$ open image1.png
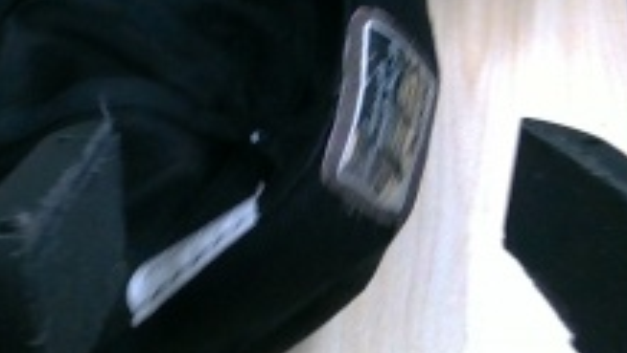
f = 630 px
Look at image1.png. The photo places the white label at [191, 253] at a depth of 0.110 m.
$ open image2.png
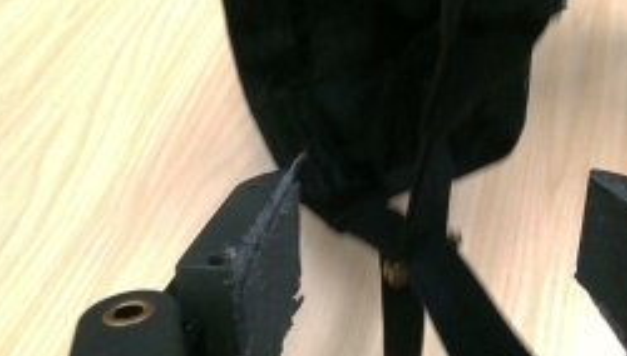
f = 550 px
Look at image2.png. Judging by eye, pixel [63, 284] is 0.304 m from the camera.
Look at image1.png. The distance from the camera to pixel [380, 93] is 0.109 m.
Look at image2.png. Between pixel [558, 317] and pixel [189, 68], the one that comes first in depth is pixel [558, 317].
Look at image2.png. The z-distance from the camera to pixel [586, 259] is 0.098 m.
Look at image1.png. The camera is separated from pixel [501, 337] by 0.211 m.
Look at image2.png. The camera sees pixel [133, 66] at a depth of 0.391 m.
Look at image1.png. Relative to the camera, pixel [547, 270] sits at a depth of 0.095 m.
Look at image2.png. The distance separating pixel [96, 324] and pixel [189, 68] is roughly 0.333 m.
